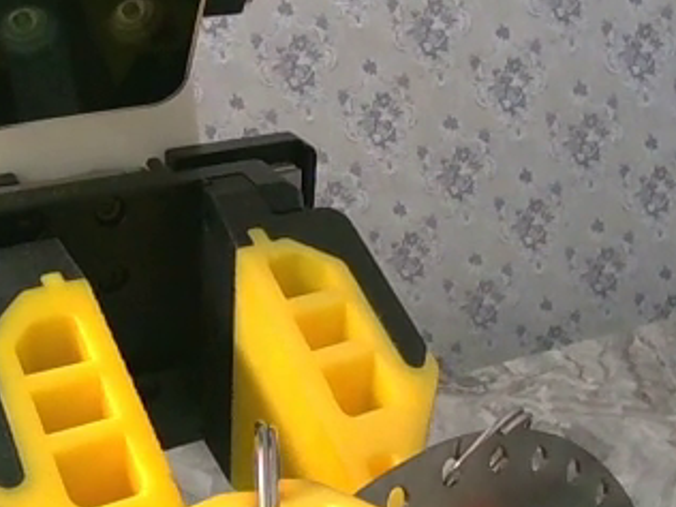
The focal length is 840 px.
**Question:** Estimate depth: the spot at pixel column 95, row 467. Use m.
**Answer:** About 0.120 m from the camera.

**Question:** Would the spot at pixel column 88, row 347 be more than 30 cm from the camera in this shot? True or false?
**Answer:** False

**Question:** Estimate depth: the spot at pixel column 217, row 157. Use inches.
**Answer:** The spot at pixel column 217, row 157 sits about 7.1 in away.

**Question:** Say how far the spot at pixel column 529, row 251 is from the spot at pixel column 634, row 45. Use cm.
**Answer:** ~20.0 cm

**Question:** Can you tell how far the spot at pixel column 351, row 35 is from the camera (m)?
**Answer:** 0.695 m or so.

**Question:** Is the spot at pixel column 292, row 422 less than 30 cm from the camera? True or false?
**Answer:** True

